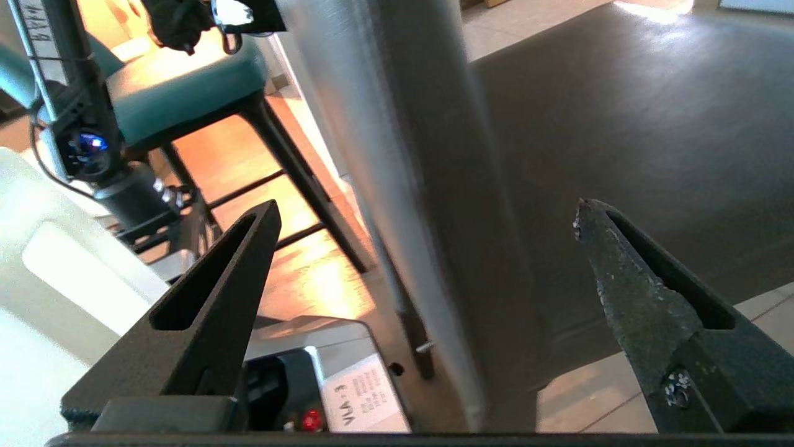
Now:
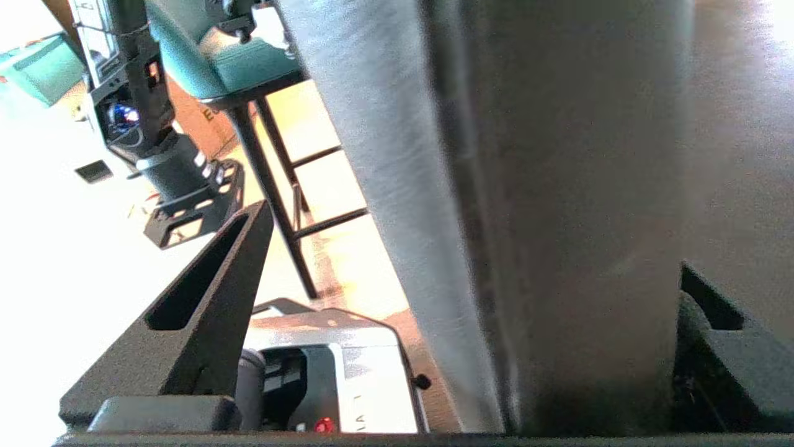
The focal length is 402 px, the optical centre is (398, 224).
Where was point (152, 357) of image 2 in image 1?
on the gripper
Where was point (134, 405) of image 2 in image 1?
on the gripper
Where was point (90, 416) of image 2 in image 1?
on the gripper
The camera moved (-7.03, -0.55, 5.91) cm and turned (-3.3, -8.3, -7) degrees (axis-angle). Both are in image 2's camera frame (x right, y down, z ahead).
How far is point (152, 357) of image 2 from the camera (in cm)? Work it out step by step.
Same point in image 1: it moves with the camera, so can't triangulate
Estimated depth ~ 6.8 cm
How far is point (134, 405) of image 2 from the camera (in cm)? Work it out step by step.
Same point in image 1: it moves with the camera, so can't triangulate
Estimated depth ~ 5.9 cm
